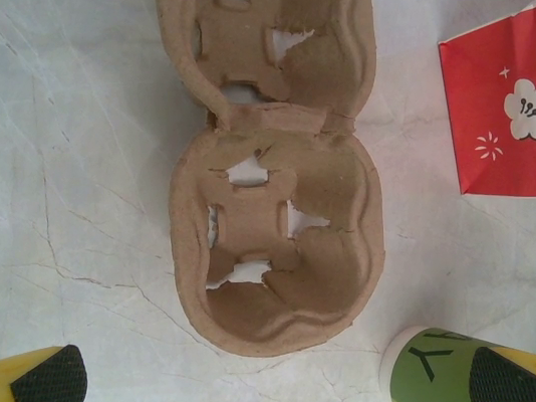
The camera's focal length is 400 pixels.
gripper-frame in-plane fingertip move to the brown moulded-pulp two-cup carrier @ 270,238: left: 0.003m, then down: 0.034m
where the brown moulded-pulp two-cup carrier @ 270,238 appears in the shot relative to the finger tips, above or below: above
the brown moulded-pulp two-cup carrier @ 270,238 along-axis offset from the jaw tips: 0.126m
